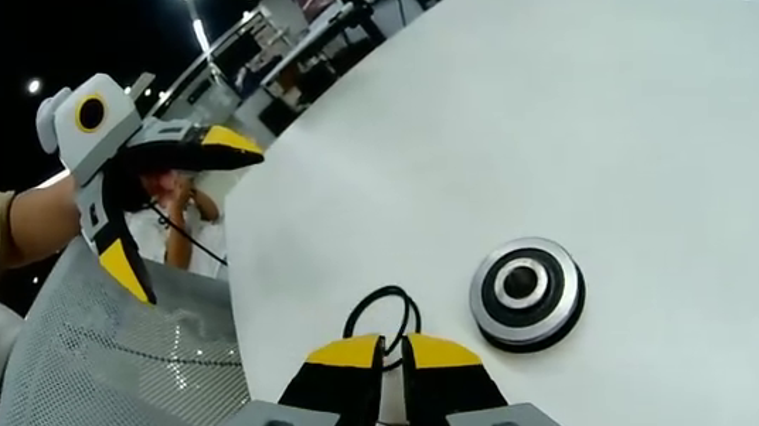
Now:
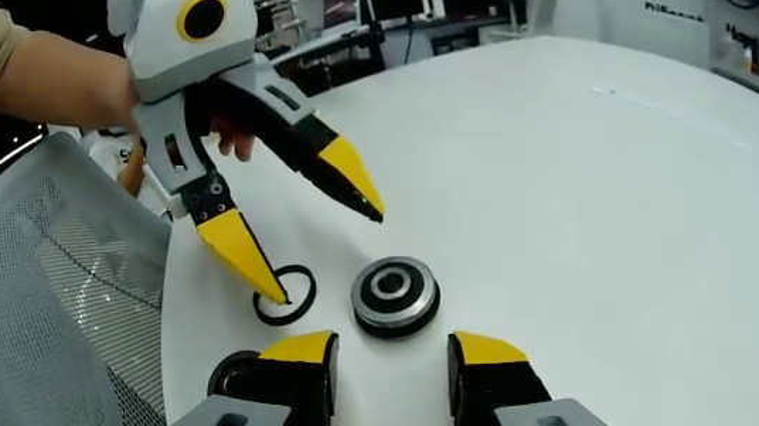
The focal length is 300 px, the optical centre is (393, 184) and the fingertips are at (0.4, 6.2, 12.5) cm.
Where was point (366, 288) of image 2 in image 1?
[488, 297]
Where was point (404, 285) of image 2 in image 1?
[539, 282]
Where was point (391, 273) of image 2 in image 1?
[515, 269]
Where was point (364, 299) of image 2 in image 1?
[489, 311]
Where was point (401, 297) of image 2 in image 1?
[538, 301]
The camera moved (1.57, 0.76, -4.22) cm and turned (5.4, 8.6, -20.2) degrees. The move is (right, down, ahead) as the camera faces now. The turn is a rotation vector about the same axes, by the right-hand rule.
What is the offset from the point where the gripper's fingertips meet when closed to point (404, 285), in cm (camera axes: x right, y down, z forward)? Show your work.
Match in image 1: (539, 282)
Lens distortion: too large to triangulate
Depth ≈ 13.7 cm
Right of the camera ≈ 0.5 cm
Down from the camera ≈ 4.8 cm
From the fingertips = (right, down, depth) - fingertips = (0.5, 4.8, 13.7) - (0.4, 6.2, 12.5) = (0.1, -1.4, 1.2) cm
Would closing now pinch that exact spot? maybe
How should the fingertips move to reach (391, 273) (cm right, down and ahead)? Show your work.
Match in image 1: (515, 269)
Lens distortion: too large to triangulate
Depth ≈ 14.5 cm
Right of the camera = (x - centre x) × depth / focal length = (391 - 393) × 14.5 / 300 = -0.1 cm
Down from the camera = (y - centre y) × depth / focal length = (273 - 184) × 14.5 / 300 = 4.3 cm
From the fingertips = (right, down, depth) - fingertips = (-0.1, 4.3, 14.5) - (0.4, 6.2, 12.5) = (-0.5, -1.9, 2.0) cm
Would closing now pinch that exact spot? no
